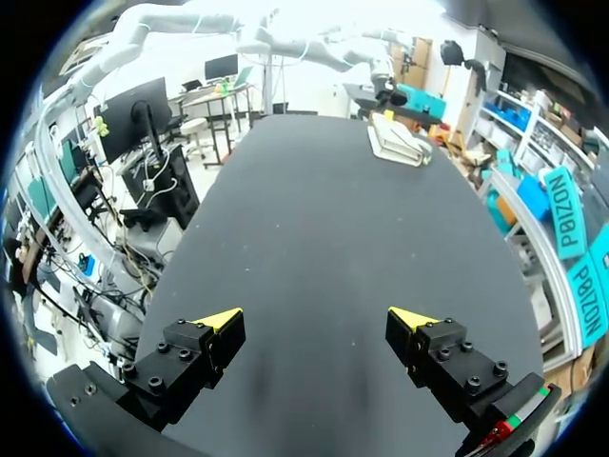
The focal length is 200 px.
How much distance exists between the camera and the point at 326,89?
2387 mm

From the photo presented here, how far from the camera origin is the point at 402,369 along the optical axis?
0.181 metres

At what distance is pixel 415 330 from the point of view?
7.5 cm

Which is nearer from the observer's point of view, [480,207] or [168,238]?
[480,207]

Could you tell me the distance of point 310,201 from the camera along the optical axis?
0.354 m

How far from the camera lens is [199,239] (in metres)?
0.284

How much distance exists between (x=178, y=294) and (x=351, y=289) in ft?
0.769

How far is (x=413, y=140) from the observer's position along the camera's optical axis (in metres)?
0.492

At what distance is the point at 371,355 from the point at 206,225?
1.021ft

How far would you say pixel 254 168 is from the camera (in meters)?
0.418

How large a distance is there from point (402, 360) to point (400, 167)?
1.627 feet

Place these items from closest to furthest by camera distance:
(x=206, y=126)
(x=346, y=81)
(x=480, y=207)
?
(x=480, y=207), (x=206, y=126), (x=346, y=81)

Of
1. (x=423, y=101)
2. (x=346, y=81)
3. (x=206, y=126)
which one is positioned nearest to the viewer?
(x=423, y=101)

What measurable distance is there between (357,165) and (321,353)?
407 millimetres

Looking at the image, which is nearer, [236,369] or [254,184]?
[236,369]

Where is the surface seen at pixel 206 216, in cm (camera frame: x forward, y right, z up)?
(31.6, -18.9, 3.5)

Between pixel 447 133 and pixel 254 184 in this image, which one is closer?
pixel 254 184

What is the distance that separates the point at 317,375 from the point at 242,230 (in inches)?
9.06

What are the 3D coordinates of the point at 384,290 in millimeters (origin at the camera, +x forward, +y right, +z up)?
(250, 92, -72)

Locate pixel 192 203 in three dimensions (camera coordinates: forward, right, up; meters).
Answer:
(1.287, -0.909, 0.247)

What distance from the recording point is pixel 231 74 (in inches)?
81.01

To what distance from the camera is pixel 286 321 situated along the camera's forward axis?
0.714 feet

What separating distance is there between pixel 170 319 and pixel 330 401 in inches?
8.55
